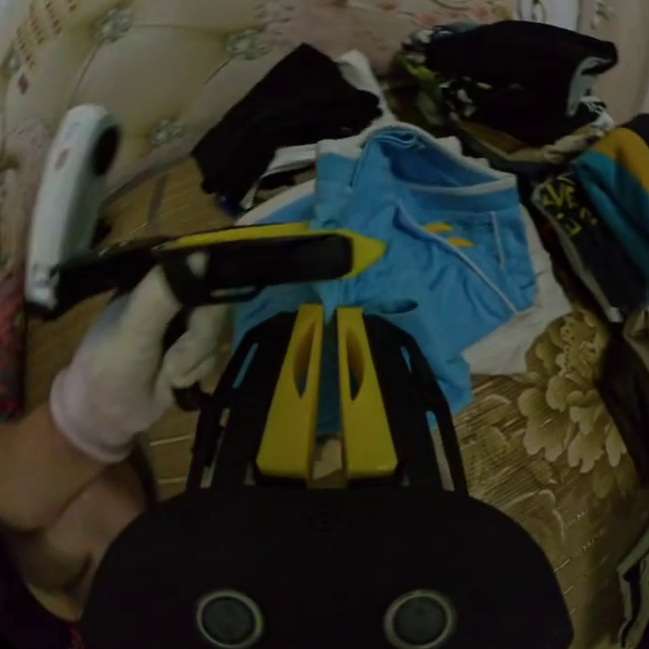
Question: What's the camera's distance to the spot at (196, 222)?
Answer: I'd estimate 56.5cm.

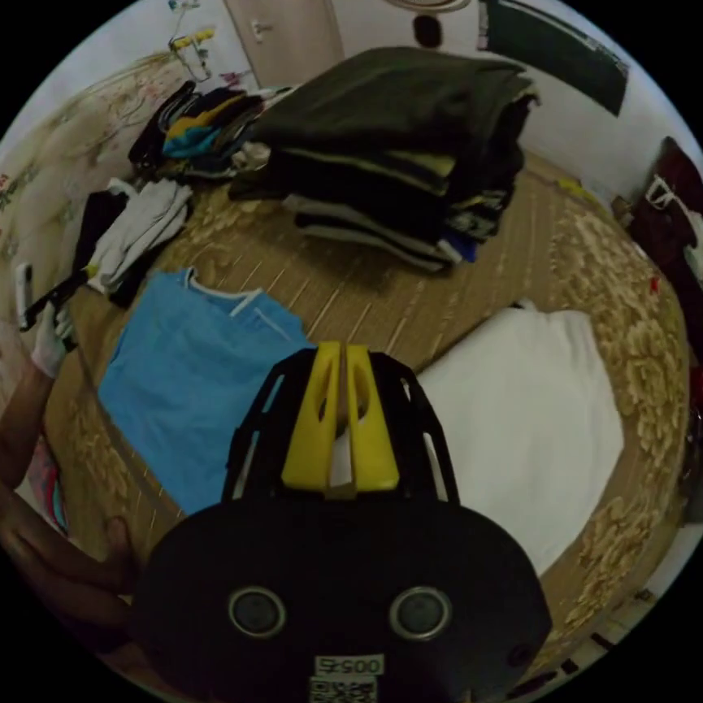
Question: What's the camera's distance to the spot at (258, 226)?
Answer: I'd estimate 48.5cm.

